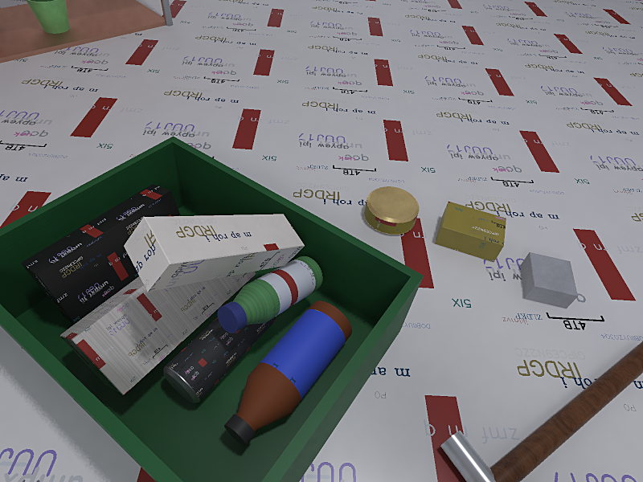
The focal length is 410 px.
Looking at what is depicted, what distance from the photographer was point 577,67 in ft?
3.786

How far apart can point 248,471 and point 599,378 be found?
0.421 metres

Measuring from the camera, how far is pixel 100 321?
39.8 centimetres

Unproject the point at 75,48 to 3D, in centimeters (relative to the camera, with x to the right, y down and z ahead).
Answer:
(-60.2, -47.0, 100.3)

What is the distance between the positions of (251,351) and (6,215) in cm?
44.5

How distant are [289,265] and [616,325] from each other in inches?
18.24

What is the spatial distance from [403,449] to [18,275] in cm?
48.2

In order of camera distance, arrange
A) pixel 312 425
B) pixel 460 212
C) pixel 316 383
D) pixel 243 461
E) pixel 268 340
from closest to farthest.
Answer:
pixel 312 425 → pixel 243 461 → pixel 316 383 → pixel 268 340 → pixel 460 212

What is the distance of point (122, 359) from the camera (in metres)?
0.407

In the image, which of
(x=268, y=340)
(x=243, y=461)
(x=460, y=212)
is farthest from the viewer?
(x=460, y=212)

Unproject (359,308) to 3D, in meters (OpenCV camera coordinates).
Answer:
(0.051, 0.089, 0.543)

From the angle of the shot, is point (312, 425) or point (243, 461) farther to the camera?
point (243, 461)

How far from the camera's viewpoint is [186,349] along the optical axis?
0.443 metres

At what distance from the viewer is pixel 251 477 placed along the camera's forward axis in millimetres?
409

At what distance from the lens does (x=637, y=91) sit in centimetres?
108.2

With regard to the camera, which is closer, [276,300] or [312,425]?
[312,425]

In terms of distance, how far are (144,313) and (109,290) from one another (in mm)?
118

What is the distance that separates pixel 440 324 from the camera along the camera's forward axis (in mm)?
549

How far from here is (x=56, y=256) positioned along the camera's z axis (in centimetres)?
45.5

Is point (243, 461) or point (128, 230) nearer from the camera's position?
point (243, 461)

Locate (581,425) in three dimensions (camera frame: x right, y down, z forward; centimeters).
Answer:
(28.7, 20.4, 45.3)

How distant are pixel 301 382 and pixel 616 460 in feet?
1.171

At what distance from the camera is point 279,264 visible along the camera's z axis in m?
0.476
